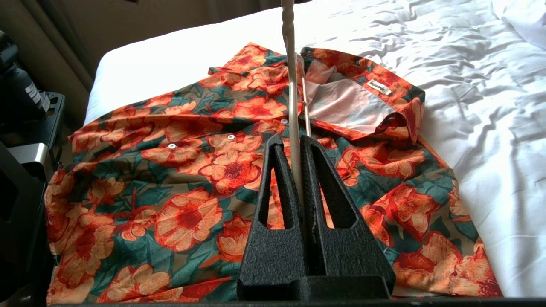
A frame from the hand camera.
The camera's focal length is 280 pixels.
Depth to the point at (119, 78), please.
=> 69 cm
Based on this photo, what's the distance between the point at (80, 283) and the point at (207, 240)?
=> 17 cm
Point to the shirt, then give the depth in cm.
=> (192, 170), 45 cm
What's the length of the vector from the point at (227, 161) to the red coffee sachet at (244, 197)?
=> The camera can't see the red coffee sachet from here.
